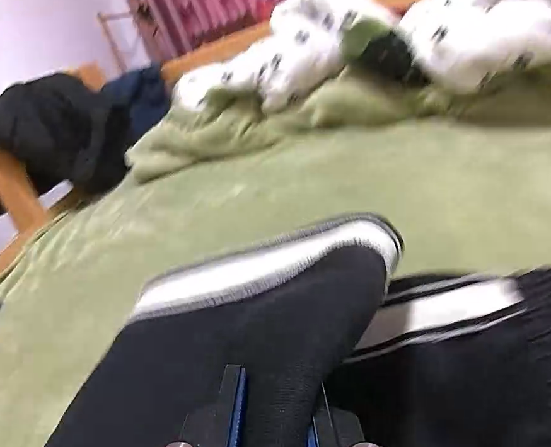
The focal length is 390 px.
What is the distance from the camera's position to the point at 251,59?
2.547 feet

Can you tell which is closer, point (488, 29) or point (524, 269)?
point (524, 269)

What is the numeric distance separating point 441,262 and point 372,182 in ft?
0.668

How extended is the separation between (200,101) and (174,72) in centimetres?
31.8

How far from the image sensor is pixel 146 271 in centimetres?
51.5

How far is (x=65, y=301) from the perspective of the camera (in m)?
0.536

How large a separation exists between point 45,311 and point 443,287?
57.4 cm

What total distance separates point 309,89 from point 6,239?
2.862ft

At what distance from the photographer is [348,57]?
702 millimetres

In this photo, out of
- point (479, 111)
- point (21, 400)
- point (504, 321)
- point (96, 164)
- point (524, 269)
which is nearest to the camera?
point (504, 321)

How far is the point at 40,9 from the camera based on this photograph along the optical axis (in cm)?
174.1

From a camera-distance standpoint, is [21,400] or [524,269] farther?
[21,400]

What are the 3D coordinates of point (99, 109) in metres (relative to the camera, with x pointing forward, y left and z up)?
(1.022, 0.503, 0.345)

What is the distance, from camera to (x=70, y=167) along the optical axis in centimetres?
96.1

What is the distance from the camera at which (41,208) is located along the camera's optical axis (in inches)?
37.97

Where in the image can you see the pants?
(265,339)

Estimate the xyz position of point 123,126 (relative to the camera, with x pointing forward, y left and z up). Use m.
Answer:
(1.102, 0.456, 0.305)

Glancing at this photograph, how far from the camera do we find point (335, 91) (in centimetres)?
72.3
